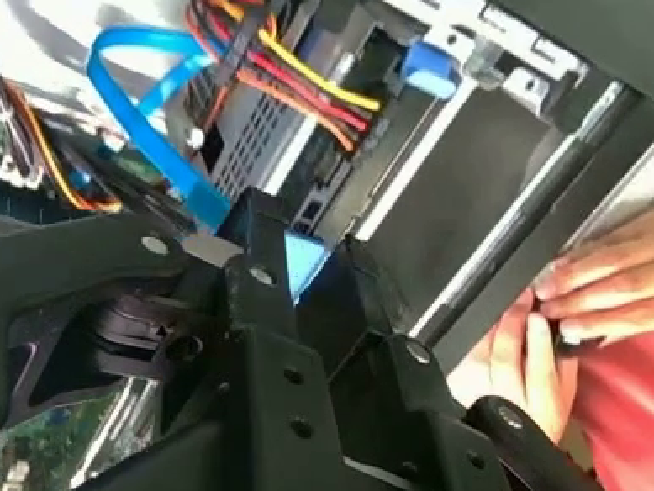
distant one of the surface at (483,424), the surface at (199,29) ... the surface at (199,29)
viewer distance to the surface at (264,113) ... 25.5 cm
the surface at (231,290) camera depth ... 11.0 cm
the surface at (110,293) depth estimate ... 9.7 cm
camera range to the surface at (562,342) ... 51.9 cm
Euclidean the surface at (231,290)–the surface at (110,293) ... 2.1 cm
the surface at (264,113) → the surface at (24,93) length ... 15.0 cm
the surface at (199,29) to the surface at (562,342) straight line ... 40.5 cm
